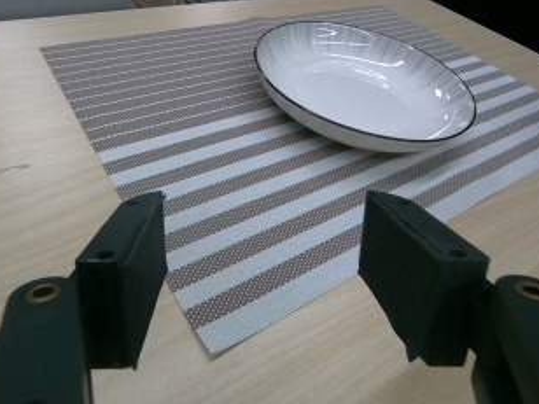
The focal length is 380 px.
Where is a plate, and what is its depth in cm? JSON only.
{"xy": [357, 84], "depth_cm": 36.1}
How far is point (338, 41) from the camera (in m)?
0.373
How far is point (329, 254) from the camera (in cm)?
22.2
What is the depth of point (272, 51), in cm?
33.5
